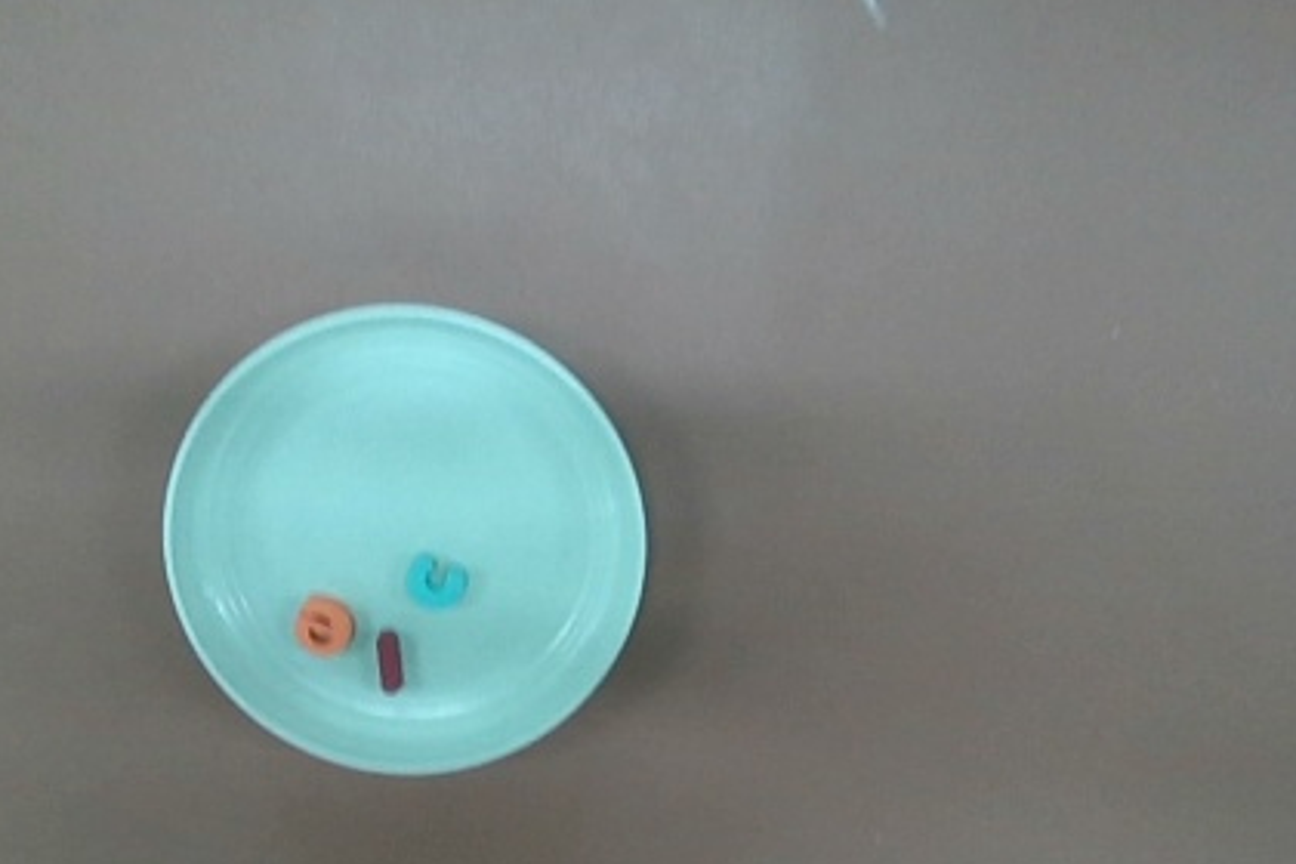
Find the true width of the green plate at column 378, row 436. Best guess: 19.7 cm.
